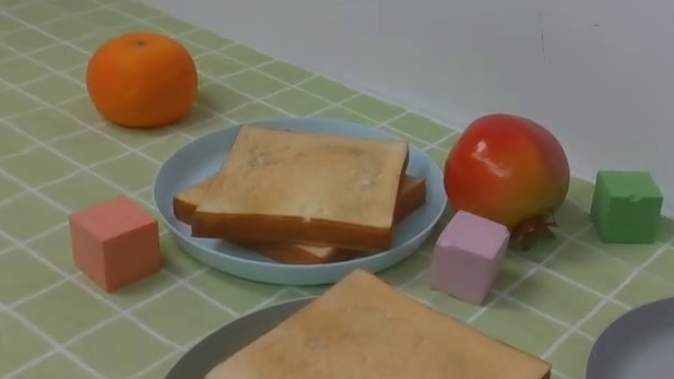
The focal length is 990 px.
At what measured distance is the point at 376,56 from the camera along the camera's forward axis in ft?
2.597

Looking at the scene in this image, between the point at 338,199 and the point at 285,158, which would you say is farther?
the point at 285,158

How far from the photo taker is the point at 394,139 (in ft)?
2.282

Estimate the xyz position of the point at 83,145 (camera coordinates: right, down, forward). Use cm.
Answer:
(-17.7, -3.1, 71.4)

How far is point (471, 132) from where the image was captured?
603 millimetres

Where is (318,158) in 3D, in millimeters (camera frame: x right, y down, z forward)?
(-12, -20, 635)

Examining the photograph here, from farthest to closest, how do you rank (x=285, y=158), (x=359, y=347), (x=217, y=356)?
(x=285, y=158) > (x=217, y=356) > (x=359, y=347)

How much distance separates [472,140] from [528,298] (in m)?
0.101

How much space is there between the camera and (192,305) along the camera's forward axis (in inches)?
22.04

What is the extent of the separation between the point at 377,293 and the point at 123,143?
292 mm

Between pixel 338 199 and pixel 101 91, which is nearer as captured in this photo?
pixel 338 199

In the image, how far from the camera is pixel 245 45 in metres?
0.890

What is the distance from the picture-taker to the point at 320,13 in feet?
2.674

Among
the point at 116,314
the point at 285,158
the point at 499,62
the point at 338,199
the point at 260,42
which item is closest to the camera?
the point at 116,314

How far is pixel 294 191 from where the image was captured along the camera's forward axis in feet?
1.966

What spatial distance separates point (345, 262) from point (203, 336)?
89mm

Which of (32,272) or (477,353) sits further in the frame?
(32,272)

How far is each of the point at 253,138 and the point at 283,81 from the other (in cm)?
17.8

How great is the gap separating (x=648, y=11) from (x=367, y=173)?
0.679 feet

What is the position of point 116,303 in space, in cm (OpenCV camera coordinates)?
(-12.1, 6.3, 56.1)

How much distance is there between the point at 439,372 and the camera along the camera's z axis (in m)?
0.451

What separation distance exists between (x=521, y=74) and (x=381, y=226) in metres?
0.201

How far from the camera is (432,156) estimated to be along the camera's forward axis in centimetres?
72.0
